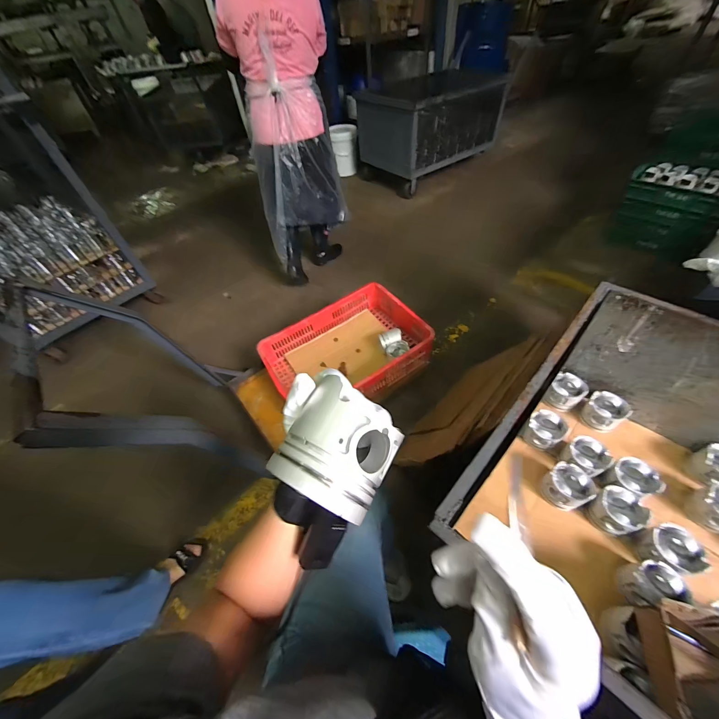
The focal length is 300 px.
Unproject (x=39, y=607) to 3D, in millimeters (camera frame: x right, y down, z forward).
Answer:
(-705, 545, 667)

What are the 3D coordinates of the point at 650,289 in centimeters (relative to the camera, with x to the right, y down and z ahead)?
(158.3, -38.2, 164.3)

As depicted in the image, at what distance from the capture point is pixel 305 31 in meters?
1.211

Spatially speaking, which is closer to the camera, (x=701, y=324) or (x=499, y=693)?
(x=499, y=693)

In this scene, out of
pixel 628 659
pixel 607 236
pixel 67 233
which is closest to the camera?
pixel 628 659

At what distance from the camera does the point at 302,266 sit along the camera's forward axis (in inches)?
73.88

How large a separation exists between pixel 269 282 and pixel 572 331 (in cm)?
160.5

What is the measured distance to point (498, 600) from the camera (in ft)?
0.580

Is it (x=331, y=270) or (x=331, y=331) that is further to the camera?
(x=331, y=270)

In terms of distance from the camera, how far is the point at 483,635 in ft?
0.590

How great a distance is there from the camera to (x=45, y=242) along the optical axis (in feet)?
4.999

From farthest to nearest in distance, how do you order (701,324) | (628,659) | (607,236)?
(607,236)
(701,324)
(628,659)

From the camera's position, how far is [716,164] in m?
1.624

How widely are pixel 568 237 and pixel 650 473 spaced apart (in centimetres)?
190.6

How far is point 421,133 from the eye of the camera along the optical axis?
2.310m

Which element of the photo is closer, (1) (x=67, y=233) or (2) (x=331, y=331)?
(2) (x=331, y=331)

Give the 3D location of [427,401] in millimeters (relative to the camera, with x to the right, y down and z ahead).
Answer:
(323, 203, 1448)

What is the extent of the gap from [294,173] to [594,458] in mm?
1630

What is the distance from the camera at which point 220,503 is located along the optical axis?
117.3 cm

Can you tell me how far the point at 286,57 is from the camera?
48.46 inches

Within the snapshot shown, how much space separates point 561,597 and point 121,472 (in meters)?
1.198

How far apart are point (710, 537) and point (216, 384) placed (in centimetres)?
148.1

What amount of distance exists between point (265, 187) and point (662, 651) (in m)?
1.952
